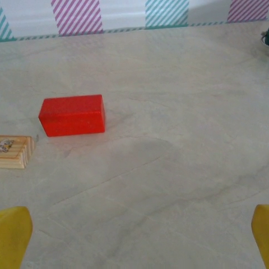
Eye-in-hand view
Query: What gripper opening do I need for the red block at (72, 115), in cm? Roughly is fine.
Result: 4 centimeters.
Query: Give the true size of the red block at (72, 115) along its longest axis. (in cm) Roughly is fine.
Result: 6 centimeters.
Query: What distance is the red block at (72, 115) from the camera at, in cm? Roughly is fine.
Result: 21 centimeters.
